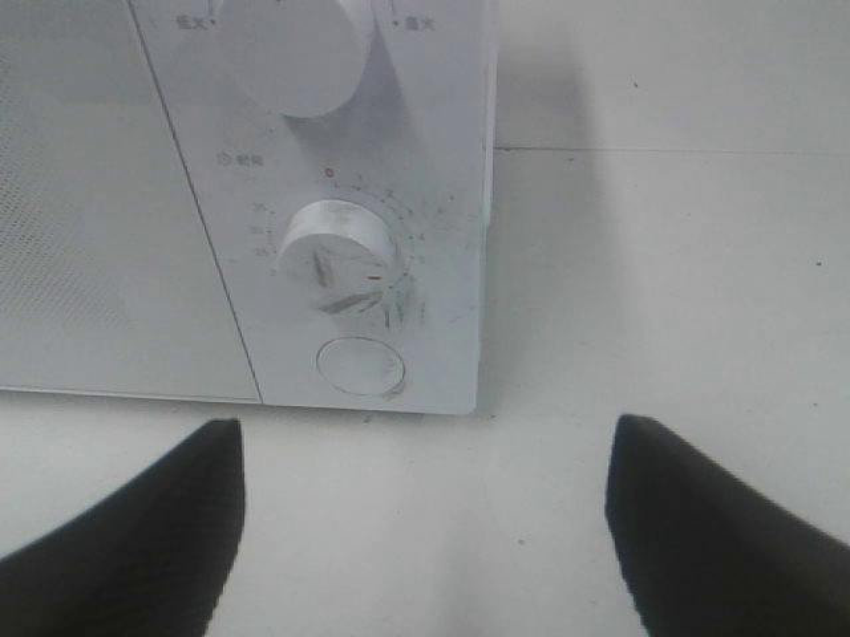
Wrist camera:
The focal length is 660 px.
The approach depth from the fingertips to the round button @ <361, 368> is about 138 millimetres.
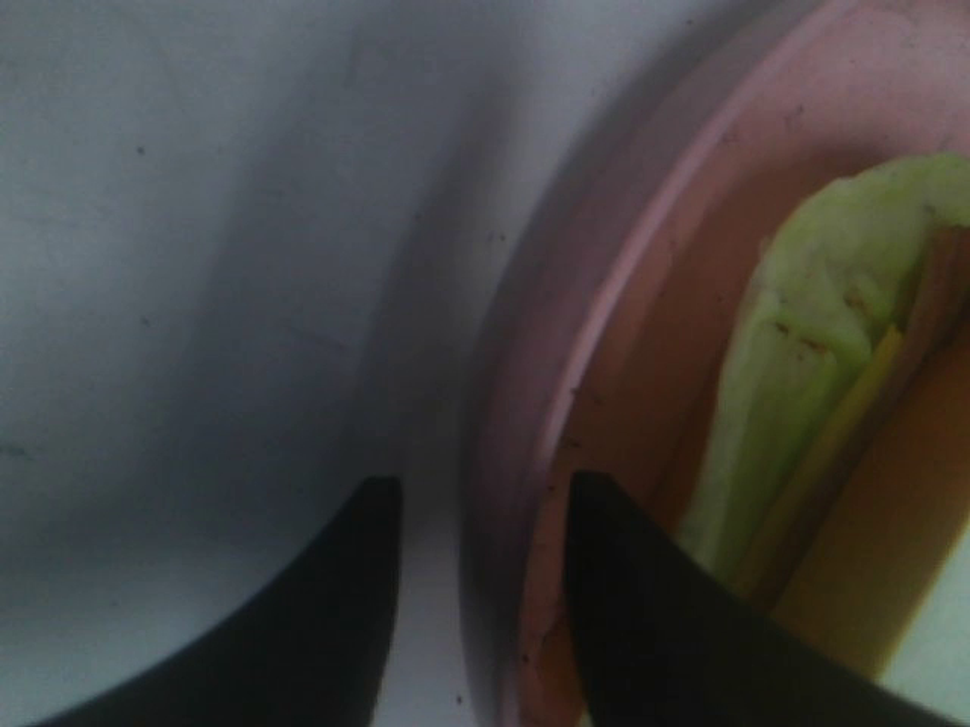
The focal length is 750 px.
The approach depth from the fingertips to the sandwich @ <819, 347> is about 26 millimetres.
